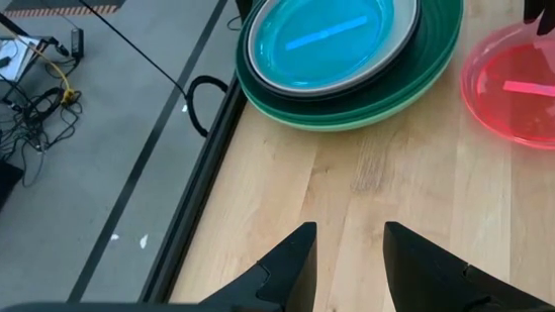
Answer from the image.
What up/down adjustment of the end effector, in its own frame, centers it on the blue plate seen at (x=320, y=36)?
Up by 3 inches

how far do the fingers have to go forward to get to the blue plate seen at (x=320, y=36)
About 12 inches

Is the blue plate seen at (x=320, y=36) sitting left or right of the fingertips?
Left

